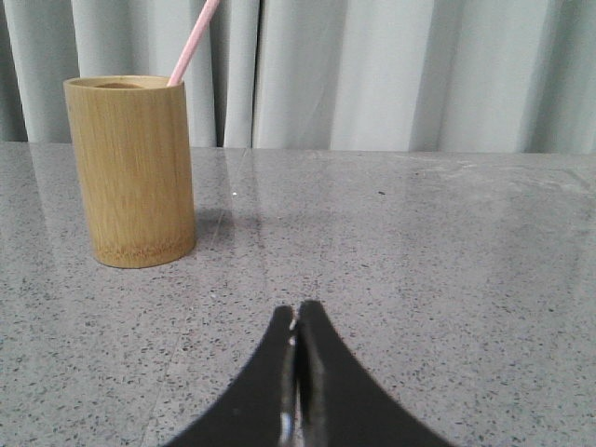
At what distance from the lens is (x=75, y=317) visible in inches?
11.10

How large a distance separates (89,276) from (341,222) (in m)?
0.219

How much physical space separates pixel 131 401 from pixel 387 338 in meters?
0.143

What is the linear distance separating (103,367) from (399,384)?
0.154m

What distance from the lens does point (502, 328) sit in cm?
28.4

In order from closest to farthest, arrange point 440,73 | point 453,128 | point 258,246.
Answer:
1. point 258,246
2. point 440,73
3. point 453,128

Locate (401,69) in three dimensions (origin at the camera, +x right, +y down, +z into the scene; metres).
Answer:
(0.149, -0.201, 0.644)

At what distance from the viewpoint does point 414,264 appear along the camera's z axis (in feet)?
1.171

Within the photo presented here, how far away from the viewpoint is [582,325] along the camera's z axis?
0.288m

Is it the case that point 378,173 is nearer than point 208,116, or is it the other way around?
point 378,173

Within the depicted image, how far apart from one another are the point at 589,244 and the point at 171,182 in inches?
13.89

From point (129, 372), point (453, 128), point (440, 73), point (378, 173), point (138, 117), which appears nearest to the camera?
point (129, 372)

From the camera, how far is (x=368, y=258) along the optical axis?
1.197ft

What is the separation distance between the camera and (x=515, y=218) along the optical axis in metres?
0.451

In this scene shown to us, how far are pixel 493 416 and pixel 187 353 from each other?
158 millimetres

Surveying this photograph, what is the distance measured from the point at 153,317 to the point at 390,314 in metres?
0.149

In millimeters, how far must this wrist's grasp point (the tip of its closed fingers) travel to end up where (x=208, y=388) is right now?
135

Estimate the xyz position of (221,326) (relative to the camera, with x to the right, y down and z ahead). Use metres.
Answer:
(-0.045, 0.069, 0.277)

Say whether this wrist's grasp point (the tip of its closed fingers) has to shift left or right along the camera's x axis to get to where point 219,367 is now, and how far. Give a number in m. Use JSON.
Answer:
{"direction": "left", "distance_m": 0.043}

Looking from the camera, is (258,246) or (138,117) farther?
(258,246)

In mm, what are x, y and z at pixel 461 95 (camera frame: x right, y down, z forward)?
(248, -175, 688)

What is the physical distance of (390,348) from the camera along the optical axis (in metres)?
0.262

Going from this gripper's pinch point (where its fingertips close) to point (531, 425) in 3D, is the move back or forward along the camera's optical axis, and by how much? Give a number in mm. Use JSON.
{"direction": "forward", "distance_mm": 98}

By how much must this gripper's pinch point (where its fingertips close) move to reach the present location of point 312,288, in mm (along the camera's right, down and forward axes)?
(9, 21, 203)

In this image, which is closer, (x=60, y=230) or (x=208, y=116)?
(x=60, y=230)

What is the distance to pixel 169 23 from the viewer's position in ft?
2.037

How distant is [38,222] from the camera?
1.352 feet
